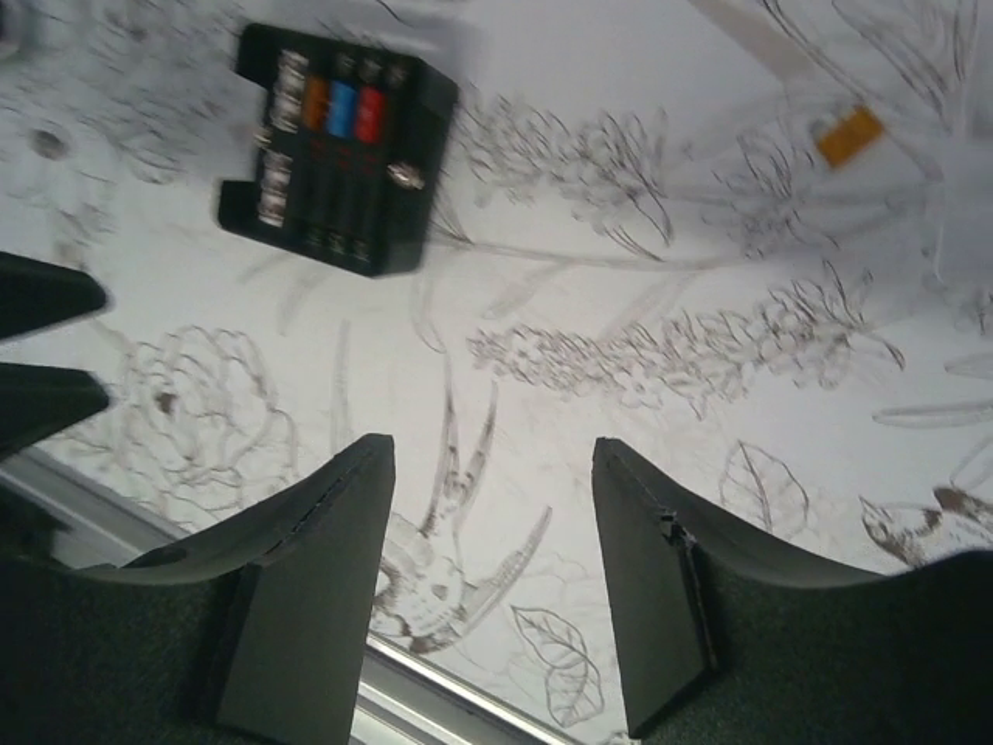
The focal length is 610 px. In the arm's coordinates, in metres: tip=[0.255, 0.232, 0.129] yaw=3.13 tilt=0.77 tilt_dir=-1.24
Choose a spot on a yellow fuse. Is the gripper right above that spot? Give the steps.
Yellow fuse: at (860, 128)
Spot straight below the gripper: (576, 373)
Gap right in the picture ~ 0.101 m
Gap up in the picture ~ 0.093 m
Picture right, in the arm's axes = (cos(yaw), sin(yaw)) = (cos(3.13), sin(3.13)) = (-1.000, 0.012)
Picture up, in the arm's axes = (-sin(yaw), cos(yaw)) = (-0.012, -1.000)
Move = gap right * picture right + gap up * picture up = 0.101 * (-1.000, 0.012) + 0.093 * (-0.012, -1.000) = (-0.102, -0.092) m
Goal = tip + move = (0.255, 0.232) + (-0.102, -0.092) = (0.153, 0.140) m
Length of the move = sqrt((-0.102)**2 + (-0.092)**2) = 0.137 m
Lined up (within 0.02 m)? 0.137 >= 0.02, so no
